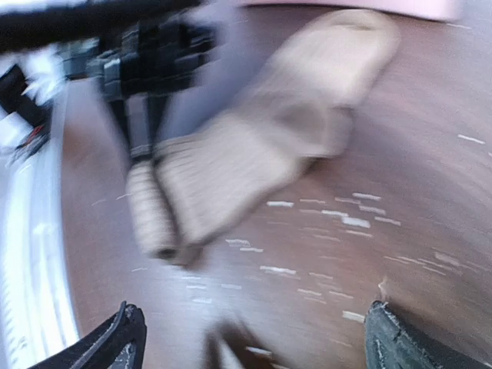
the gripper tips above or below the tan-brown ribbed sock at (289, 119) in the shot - below
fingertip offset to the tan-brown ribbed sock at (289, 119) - right 1.0 inches, then up 2.3 inches, then forward 4.4 inches
